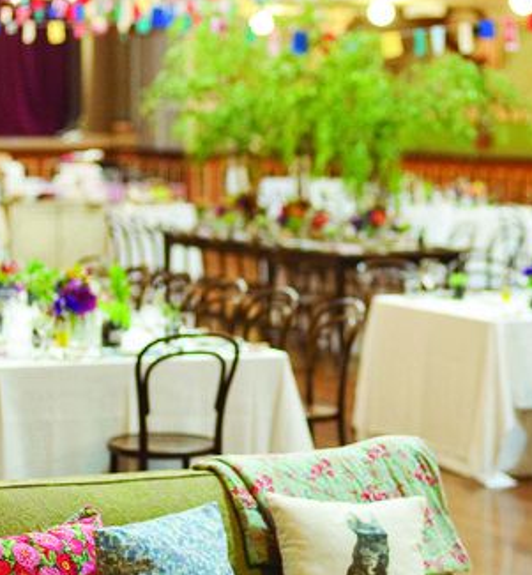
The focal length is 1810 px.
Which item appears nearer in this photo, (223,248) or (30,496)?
(30,496)

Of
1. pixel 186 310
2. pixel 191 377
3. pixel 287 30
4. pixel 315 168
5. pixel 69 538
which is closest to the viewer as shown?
pixel 69 538

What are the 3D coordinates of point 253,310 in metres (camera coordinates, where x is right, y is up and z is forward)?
(-0.08, -0.15, 12.13)

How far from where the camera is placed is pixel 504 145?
20292 millimetres

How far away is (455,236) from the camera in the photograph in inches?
569

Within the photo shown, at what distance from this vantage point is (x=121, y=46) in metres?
22.3

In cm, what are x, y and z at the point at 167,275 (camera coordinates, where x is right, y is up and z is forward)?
(-52, 7, 955)

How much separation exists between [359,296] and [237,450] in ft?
18.3

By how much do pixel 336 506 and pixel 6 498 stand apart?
0.77m

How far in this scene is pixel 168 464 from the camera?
275 inches

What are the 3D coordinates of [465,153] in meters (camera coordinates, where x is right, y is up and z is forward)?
(2.29, 1.54, 20.65)

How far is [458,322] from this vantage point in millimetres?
8148

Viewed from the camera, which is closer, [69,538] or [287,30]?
[69,538]

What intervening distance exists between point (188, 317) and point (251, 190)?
583 centimetres

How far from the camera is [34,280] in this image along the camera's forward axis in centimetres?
746

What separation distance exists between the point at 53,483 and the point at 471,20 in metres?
15.4

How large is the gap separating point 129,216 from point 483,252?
117 inches

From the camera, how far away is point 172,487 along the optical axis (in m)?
4.34

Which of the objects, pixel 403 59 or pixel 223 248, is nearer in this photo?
pixel 223 248

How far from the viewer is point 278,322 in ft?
40.4

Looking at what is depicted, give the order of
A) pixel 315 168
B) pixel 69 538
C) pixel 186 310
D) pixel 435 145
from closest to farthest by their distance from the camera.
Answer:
pixel 69 538
pixel 186 310
pixel 315 168
pixel 435 145

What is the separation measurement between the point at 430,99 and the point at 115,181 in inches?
233

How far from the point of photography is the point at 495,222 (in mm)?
15130
